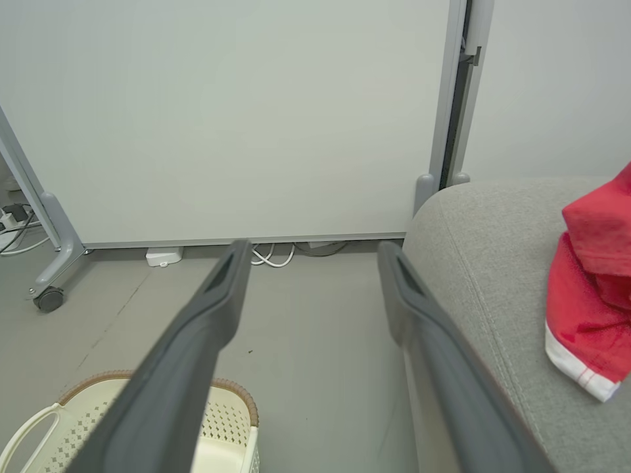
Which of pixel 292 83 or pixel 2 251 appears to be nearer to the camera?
pixel 292 83

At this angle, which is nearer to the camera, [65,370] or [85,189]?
[65,370]

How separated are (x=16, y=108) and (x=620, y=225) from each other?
102.8 cm

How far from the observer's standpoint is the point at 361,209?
2.592 ft

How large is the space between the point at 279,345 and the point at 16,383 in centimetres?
53.7

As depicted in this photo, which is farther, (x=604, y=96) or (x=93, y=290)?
(x=93, y=290)

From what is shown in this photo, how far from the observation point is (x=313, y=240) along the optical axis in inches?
33.43

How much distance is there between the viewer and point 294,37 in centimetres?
58.4

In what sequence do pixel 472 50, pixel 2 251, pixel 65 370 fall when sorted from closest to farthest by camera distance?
pixel 472 50
pixel 65 370
pixel 2 251

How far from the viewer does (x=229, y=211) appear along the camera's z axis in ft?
2.651

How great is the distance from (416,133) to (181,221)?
613 millimetres

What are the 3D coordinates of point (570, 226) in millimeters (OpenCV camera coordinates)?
(212, -8, 258)

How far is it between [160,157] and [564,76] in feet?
2.825

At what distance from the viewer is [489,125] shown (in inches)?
25.97

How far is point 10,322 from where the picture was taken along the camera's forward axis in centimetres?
76.5

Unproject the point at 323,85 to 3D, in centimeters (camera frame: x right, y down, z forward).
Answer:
(1.6, -30.1, 63.0)

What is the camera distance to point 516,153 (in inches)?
27.22

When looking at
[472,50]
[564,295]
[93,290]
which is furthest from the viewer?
[93,290]

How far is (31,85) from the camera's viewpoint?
64.8 cm

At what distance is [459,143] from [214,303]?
2.384ft

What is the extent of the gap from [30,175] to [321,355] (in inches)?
32.64

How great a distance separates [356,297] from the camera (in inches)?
29.71

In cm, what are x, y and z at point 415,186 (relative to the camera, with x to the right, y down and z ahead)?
(23.4, -11.9, 74.9)
